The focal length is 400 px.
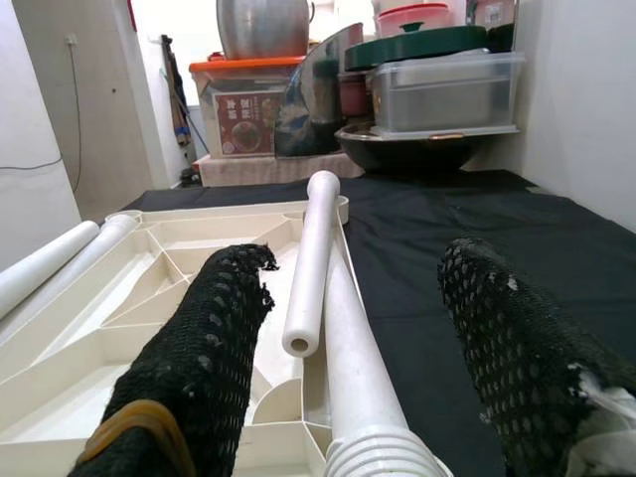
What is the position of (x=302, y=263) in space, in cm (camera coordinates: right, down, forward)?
(-1.5, 3.0, 38.9)

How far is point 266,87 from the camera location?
48.42 inches

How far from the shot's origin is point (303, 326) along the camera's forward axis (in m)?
0.291

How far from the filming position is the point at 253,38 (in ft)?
4.061

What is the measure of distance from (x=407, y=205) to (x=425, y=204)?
3.2 cm

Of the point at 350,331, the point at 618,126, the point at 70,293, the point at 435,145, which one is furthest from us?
the point at 435,145

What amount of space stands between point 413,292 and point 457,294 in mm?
349

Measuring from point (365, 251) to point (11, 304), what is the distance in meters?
0.390

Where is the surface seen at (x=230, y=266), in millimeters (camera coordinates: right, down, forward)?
(-19, 7, 87)

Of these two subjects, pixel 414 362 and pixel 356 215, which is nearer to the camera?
pixel 414 362

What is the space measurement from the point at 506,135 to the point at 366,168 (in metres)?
0.325

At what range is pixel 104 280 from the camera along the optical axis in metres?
0.482

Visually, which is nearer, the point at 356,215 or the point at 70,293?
the point at 70,293

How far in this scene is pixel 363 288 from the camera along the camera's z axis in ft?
1.462

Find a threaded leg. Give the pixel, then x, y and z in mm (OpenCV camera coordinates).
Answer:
[352, 378], at (19, 82, 227)

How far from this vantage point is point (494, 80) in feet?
2.679

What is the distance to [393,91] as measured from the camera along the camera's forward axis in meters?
0.833

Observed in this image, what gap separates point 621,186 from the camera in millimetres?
584
